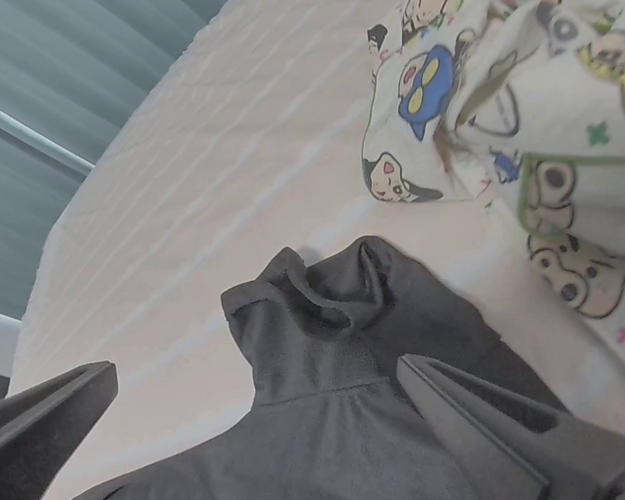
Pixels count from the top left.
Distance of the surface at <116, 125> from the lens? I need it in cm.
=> 110.4 cm.
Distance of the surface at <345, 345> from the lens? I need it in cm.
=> 16.9 cm.
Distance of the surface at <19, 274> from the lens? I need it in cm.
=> 143.0 cm.
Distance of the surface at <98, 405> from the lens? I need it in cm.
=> 7.3 cm.
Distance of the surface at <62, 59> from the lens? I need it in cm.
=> 80.3 cm.
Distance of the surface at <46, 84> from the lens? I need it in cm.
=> 83.1 cm.
